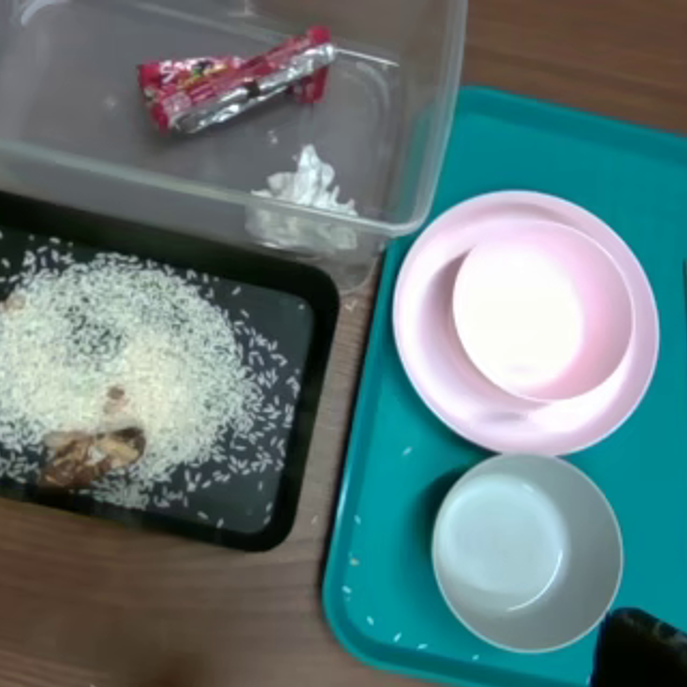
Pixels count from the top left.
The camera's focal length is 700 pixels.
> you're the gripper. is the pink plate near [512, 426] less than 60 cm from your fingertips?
yes
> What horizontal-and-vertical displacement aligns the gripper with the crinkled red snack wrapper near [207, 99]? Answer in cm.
3.7 left and 4.1 up
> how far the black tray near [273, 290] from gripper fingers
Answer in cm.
40.1
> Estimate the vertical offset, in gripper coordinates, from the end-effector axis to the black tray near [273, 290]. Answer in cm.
8.0 down
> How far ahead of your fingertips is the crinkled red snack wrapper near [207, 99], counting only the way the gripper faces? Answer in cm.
42.0
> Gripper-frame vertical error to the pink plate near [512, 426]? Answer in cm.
15.8 down
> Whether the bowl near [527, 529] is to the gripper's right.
yes
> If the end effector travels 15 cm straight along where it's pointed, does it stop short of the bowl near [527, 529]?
yes
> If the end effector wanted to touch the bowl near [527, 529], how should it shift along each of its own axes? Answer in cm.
17.7 right, 21.8 down and 30.8 forward
